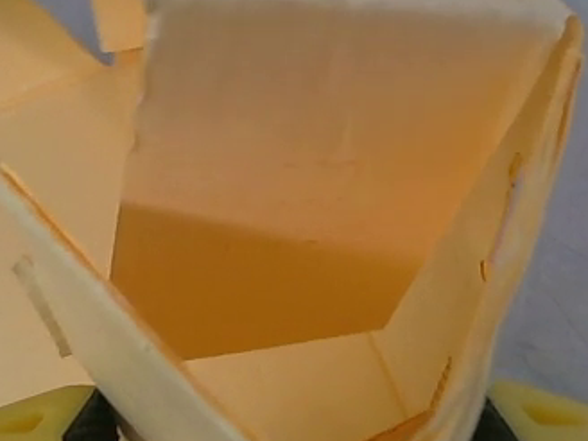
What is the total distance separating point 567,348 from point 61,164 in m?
0.173

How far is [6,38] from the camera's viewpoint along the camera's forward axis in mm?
253

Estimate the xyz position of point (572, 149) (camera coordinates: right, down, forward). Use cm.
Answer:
(9.6, -2.5, 24.4)

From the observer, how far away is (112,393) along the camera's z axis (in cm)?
9.1

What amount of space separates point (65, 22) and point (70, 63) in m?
0.039

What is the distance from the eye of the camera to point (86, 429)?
0.083 m

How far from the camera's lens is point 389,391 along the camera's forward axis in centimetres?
21.2

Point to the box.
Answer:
[316, 137]

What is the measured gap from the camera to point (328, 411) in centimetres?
21.0

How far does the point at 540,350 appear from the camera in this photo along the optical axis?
217mm

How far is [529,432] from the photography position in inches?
3.03

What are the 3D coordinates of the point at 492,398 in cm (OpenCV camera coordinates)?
(2.3, 2.1, 8.5)

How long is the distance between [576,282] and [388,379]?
6.8 centimetres

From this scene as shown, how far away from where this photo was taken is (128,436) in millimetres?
99
